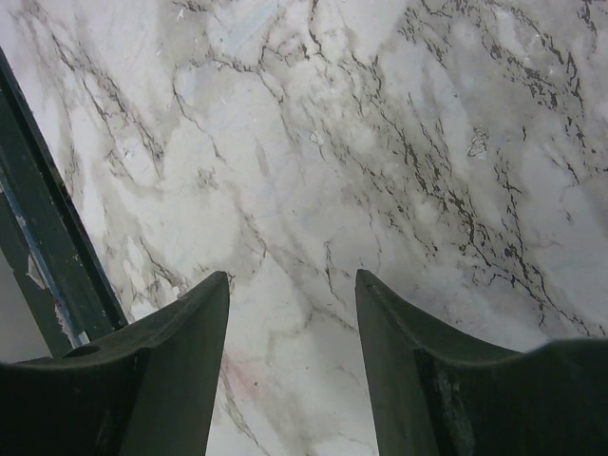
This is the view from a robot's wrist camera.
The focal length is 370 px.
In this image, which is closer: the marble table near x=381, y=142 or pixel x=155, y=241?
In this photo, of the marble table near x=381, y=142 and pixel x=155, y=241, the one closer to the camera is the marble table near x=381, y=142.

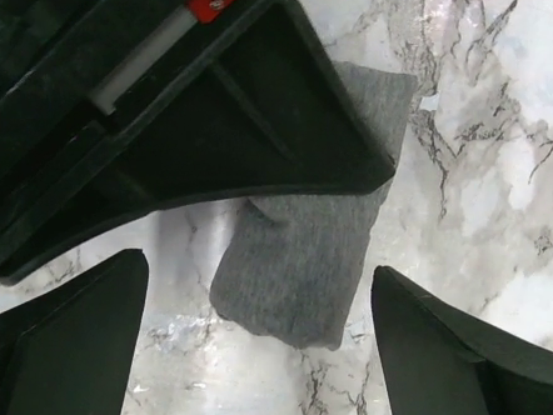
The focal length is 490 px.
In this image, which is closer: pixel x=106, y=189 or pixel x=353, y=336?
In this photo, of pixel x=106, y=189 and pixel x=353, y=336, the one closer to the camera is pixel x=106, y=189.

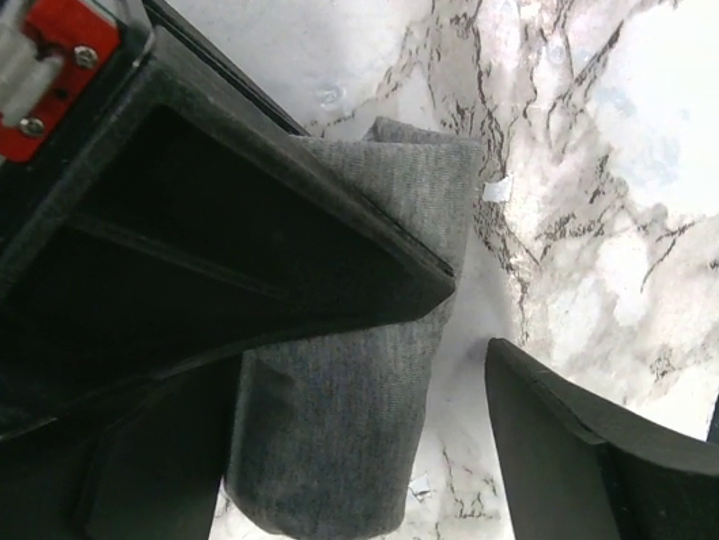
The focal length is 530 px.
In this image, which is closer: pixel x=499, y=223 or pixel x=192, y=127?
In this photo, of pixel x=499, y=223 and pixel x=192, y=127, the one closer to the camera is pixel x=192, y=127.

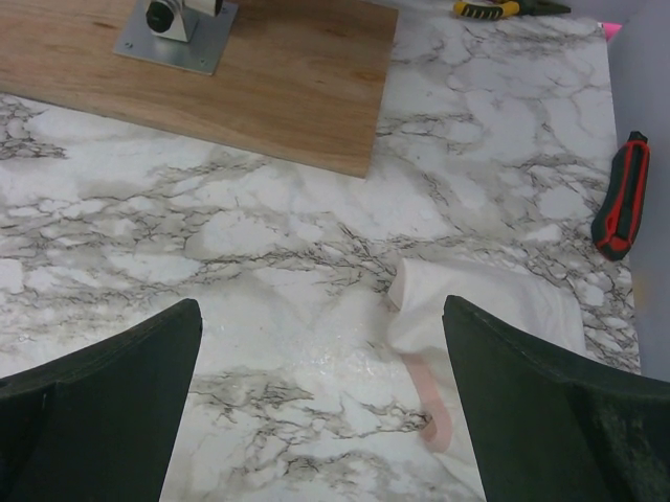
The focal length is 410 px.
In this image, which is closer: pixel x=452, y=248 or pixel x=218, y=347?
In this photo, of pixel x=452, y=248 and pixel x=218, y=347, the one closer to the camera is pixel x=218, y=347.

